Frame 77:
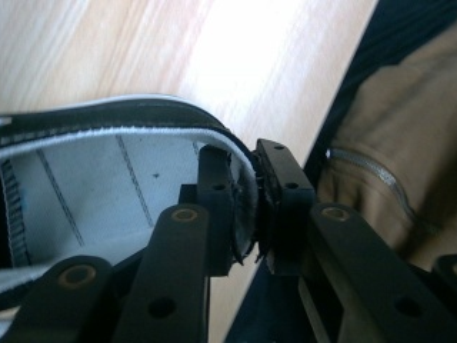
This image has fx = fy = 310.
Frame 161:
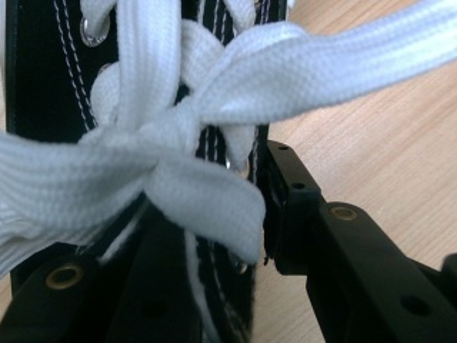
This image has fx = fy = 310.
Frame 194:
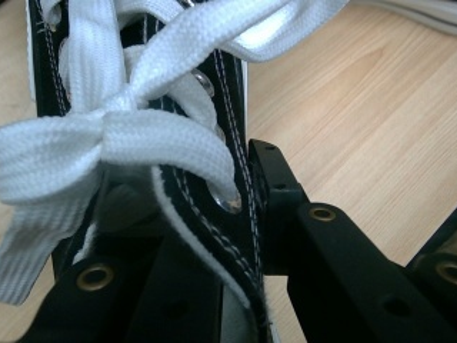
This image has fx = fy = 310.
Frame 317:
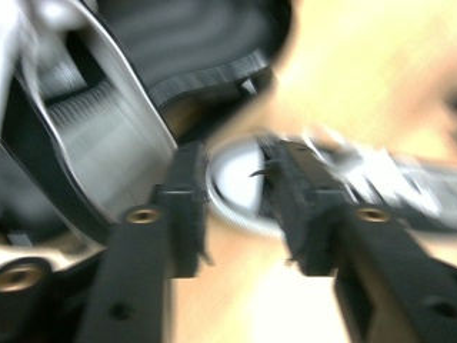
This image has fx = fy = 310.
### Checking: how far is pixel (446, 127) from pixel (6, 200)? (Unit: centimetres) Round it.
40

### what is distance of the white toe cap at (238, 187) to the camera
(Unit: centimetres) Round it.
26

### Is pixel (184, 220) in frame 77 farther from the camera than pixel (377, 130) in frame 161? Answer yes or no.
No.

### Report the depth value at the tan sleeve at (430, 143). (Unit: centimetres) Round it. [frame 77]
21

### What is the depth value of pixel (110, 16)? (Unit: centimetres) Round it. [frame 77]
13

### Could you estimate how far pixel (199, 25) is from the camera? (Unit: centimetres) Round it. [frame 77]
14

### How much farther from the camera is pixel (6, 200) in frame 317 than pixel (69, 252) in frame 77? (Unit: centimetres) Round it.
4

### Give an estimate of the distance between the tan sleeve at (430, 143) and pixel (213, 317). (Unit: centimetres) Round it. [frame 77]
18

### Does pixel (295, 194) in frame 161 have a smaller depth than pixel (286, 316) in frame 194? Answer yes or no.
Yes.

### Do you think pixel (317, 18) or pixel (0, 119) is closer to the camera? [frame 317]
pixel (0, 119)

